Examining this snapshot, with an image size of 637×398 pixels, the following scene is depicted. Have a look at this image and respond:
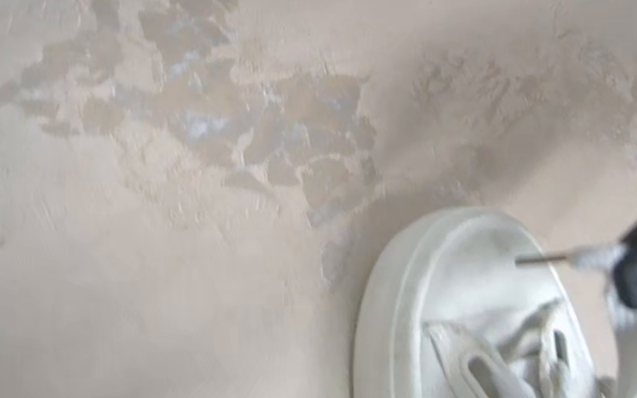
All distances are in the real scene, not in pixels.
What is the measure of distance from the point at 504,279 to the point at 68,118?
20.1cm

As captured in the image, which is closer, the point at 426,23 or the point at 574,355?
the point at 574,355

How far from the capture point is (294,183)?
0.258 meters

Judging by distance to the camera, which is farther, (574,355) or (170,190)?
(170,190)

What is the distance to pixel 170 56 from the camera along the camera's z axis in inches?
10.69

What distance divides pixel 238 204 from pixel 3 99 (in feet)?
0.356

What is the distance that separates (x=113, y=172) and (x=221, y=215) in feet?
0.162

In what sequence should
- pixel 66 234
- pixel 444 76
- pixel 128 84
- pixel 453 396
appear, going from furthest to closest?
pixel 444 76 → pixel 128 84 → pixel 66 234 → pixel 453 396

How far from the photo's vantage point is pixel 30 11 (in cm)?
26.3

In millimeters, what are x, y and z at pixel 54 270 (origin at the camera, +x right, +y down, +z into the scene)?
(-105, 27, 215)

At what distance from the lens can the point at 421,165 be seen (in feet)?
0.928

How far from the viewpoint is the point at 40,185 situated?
0.228 m

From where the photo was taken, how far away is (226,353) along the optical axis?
216mm

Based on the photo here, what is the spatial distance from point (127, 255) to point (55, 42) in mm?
107

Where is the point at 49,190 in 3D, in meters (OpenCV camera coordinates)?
(-0.112, -0.003, 0.228)

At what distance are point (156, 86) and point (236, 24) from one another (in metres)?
0.058

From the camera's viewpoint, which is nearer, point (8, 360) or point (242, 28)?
point (8, 360)

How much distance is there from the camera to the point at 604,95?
13.70 inches

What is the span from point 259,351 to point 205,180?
0.079 metres

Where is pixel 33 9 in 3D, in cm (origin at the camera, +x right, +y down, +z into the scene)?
(-13.4, -8.4, 26.4)

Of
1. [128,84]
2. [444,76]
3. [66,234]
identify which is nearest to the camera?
[66,234]

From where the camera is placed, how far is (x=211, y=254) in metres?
0.233

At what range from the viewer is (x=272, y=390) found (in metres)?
0.214
